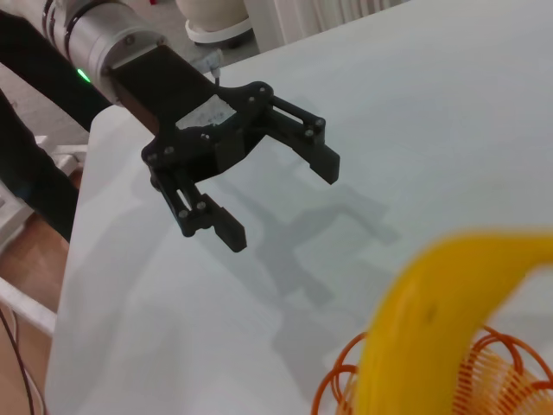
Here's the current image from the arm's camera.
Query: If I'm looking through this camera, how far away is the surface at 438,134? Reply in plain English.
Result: The surface at 438,134 appears at a camera distance of 44.4 cm.
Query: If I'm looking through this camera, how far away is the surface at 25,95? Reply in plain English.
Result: The surface at 25,95 appears at a camera distance of 261.0 cm.
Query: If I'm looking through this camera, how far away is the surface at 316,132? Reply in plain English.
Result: The surface at 316,132 appears at a camera distance of 34.2 cm.
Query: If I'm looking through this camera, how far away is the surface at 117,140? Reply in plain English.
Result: The surface at 117,140 appears at a camera distance of 59.5 cm.
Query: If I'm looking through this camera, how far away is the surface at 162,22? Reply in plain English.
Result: The surface at 162,22 appears at a camera distance of 269.1 cm.
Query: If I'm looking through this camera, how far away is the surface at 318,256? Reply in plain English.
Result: The surface at 318,256 appears at a camera distance of 38.5 cm.
